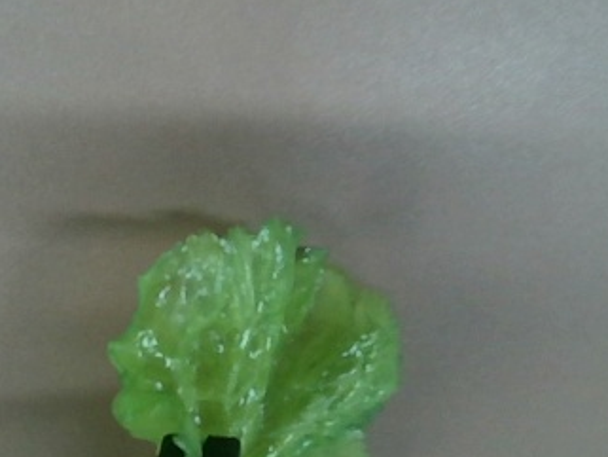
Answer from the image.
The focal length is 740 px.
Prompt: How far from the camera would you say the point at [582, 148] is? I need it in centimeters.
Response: 23.6 centimetres.

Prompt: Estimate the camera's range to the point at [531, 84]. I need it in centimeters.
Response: 22.5 centimetres.

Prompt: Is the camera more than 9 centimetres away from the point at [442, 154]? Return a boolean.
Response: True

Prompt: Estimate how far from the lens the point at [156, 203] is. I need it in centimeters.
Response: 19.3 centimetres.

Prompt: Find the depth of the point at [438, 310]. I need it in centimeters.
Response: 22.9 centimetres.

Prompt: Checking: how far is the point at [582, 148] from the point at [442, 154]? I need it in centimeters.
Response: 4.9 centimetres.

